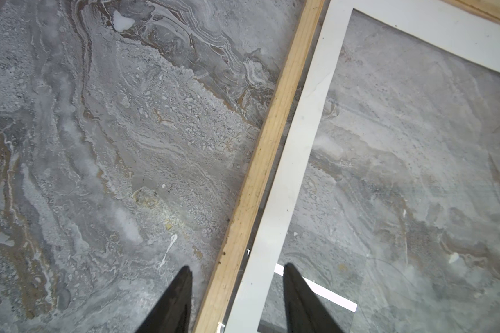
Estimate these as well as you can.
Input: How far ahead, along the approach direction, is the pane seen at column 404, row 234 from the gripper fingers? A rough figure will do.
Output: Approximately 8 centimeters.
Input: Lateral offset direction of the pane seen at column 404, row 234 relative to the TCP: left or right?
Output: Easy: right.
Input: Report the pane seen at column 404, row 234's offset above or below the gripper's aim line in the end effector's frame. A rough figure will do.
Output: Go 5 centimeters down.
